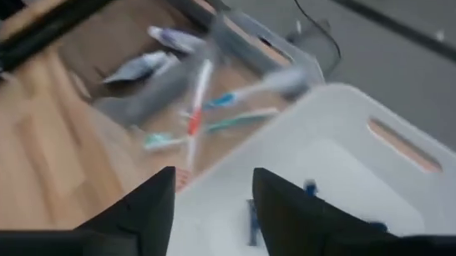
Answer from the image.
The approach depth from the fingertips to the white bin at [347, 146] is about 5.7in.
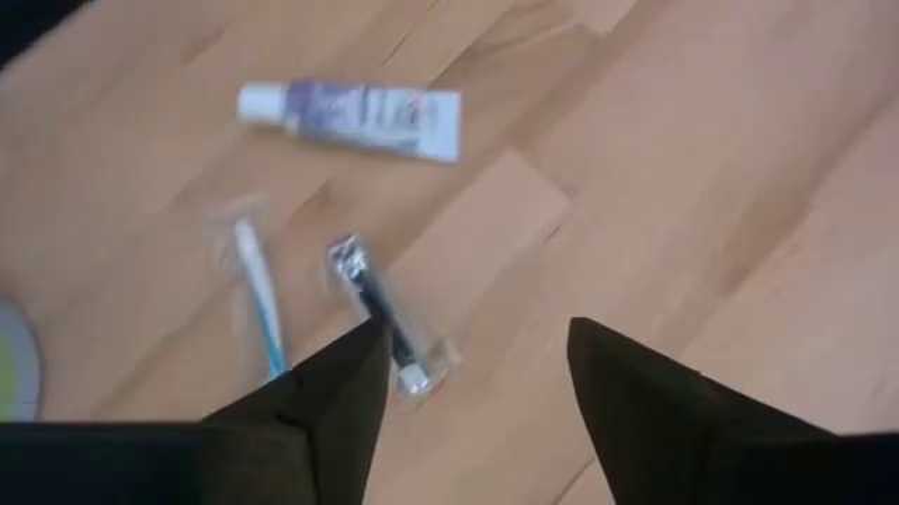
The approach depth from the fingertips to the small toothpaste tube at [351, 117] is about 5.0in.
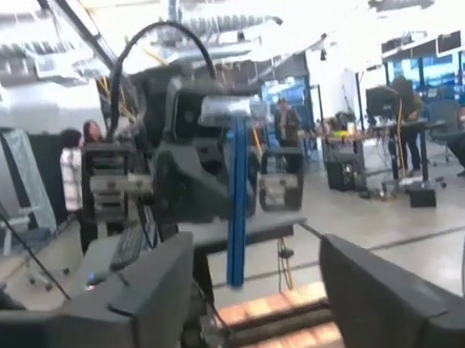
The approach depth from the fingertips to the razor at [239, 196] is about 3.4in.
